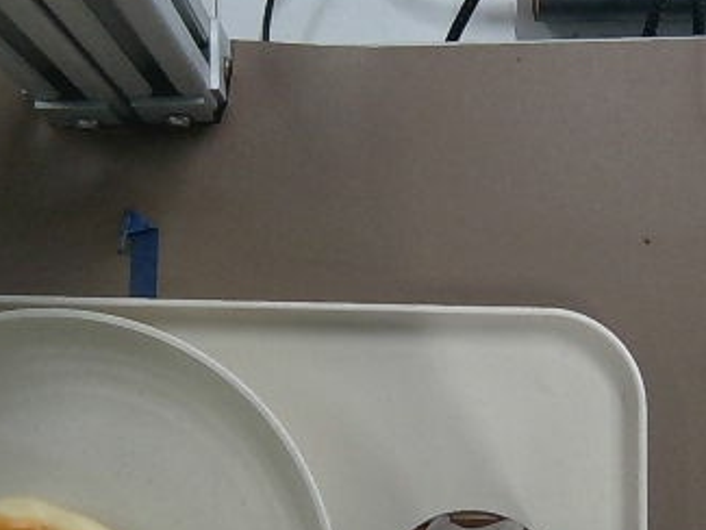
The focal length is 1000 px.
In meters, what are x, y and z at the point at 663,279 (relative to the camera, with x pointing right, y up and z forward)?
(0.114, -0.005, 0.362)

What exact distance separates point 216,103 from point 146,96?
0.025 metres

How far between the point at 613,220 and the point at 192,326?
15.9 cm

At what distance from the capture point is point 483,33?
0.483 metres

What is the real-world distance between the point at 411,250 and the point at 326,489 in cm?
9.2

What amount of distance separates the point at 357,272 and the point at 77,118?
0.374ft

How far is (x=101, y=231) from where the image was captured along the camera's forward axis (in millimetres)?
379

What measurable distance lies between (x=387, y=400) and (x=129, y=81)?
14.0 cm

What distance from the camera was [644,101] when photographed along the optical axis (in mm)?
374

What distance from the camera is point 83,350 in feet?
1.161

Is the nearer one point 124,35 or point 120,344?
point 124,35

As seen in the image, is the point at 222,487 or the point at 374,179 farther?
the point at 374,179

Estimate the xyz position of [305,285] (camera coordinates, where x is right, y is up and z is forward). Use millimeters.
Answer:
(-17, -8, 370)

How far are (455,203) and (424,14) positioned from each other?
15.4 cm

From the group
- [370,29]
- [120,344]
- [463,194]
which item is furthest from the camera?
[370,29]

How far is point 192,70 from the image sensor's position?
1.107ft

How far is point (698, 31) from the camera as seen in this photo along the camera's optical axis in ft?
1.341

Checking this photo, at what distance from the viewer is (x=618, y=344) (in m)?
0.349

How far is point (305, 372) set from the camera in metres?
0.363

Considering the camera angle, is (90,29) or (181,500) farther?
(181,500)

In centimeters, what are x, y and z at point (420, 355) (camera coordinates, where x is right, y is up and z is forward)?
(2.4, -3.3, 36.1)

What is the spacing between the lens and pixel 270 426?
0.333m

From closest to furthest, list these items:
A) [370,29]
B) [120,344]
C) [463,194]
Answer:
1. [120,344]
2. [463,194]
3. [370,29]
